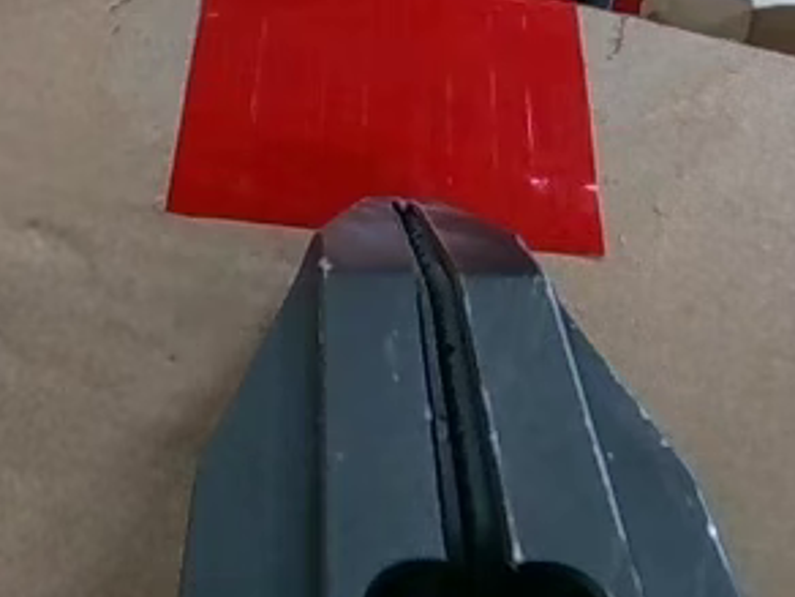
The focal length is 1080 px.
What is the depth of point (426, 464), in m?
0.066
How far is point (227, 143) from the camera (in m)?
0.118
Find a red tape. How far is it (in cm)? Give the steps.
Position in the image: (382, 88)
Edge pixels: (188, 66), (589, 106)
Size in the image = sqrt((589 - 188)**2 + (106 - 66)**2) = 403 px
True size ~ 4.8 cm
Depth = focal length * true size / size in the image = 1080 * 4.8 / 403 = 12.9 cm
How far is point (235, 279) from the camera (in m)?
0.108
